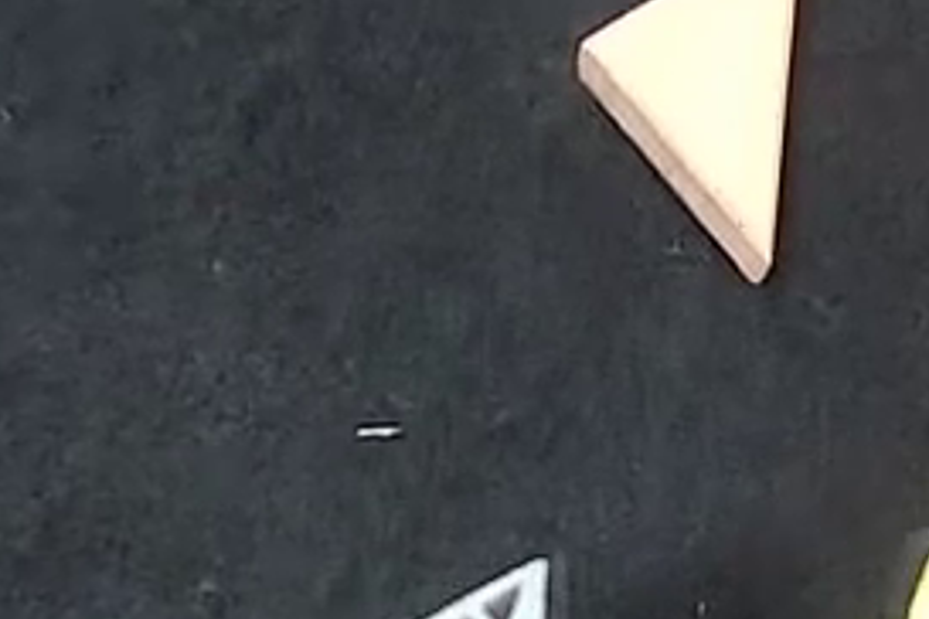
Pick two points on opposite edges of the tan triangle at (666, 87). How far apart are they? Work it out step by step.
Physical size ≈ 2.5 cm
Edges: (581, 80), (788, 99)
Size in pixels = √((788 - 581)² + (99 - 80)²) = 208 px
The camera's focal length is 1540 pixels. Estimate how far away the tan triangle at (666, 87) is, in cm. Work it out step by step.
Distance = focal length × physical size / size in pixels = 1540 × 2.5 / 208 = 18.5 cm
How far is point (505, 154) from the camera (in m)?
0.18
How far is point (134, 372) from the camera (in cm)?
17.0
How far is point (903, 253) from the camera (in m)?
0.19
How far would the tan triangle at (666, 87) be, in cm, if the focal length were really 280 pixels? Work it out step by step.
Distance = focal length × physical size / size in pixels = 280 × 2.5 / 208 = 3.4 cm
